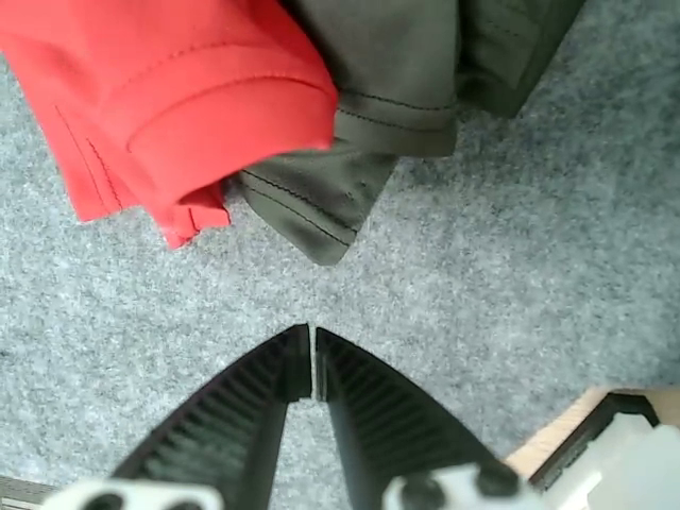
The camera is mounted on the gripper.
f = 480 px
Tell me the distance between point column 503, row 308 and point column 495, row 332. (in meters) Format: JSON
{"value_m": 0.010}
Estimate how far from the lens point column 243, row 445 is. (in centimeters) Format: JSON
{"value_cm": 8.6}
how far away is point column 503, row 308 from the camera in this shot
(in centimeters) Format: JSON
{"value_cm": 18.1}
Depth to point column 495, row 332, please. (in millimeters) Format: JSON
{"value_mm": 184}
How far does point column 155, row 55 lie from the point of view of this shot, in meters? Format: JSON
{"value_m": 0.101}
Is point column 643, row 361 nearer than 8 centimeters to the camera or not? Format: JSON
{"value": false}
